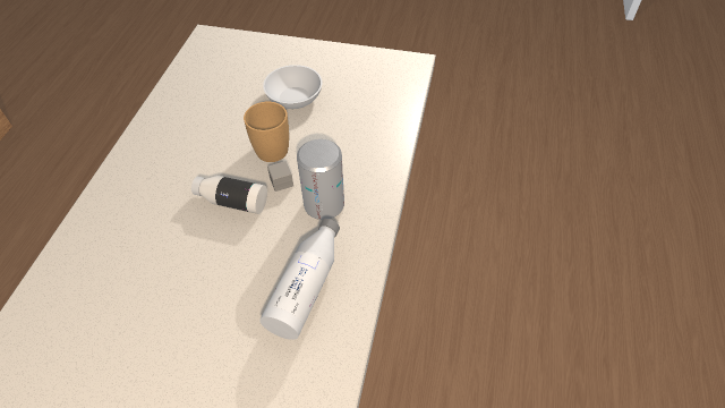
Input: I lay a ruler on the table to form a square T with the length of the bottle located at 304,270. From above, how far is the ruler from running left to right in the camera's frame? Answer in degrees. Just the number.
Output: 21
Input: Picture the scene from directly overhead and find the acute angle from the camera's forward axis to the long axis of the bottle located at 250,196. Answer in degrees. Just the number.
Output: 74
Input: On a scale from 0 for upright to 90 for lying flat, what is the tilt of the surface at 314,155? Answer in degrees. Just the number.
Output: 90
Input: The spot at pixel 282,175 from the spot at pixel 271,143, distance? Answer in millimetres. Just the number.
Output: 59
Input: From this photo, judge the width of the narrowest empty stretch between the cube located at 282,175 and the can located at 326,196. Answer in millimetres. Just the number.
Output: 33
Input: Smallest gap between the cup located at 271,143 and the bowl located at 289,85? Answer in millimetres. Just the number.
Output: 50
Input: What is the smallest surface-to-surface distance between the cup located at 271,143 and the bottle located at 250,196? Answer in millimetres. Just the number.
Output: 68
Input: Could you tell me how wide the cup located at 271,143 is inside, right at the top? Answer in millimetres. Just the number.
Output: 66
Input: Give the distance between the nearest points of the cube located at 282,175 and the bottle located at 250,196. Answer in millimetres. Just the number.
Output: 15
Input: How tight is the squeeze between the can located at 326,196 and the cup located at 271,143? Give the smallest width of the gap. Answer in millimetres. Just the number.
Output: 87
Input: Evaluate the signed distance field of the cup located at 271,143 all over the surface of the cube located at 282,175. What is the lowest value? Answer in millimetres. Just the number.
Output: 28
